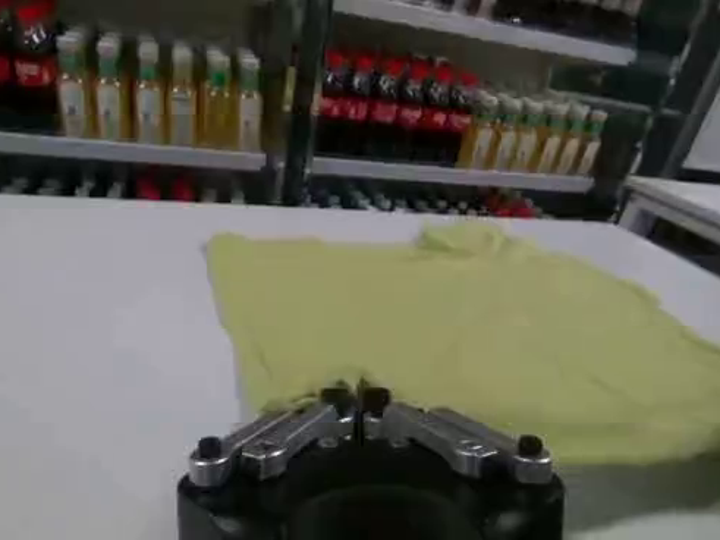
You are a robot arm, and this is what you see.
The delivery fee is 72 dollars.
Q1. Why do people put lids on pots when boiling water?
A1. A lid traps heat so the water boils faster.

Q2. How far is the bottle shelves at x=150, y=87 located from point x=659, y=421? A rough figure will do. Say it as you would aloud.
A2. One thousand forty-three millimetres

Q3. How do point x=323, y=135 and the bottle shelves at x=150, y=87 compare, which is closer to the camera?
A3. The bottle shelves at x=150, y=87

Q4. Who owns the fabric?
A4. Can't tell from the photo.

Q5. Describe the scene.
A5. A yellow-green piece of fabric lies spread out on a white table, with a black and silver gripper in front of it. Behind the table are shelves lined with bottled drinks, some dark with red labels and others amber with pale caps.

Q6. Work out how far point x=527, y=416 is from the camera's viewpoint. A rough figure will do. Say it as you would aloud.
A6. Three hundred sixty-eight millimetres

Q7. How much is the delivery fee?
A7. 72 dollars.

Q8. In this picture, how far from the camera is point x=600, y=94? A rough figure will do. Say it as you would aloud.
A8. One thousand four hundred ninety-nine millimetres

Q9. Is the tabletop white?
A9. Yes, the tabletop is white.

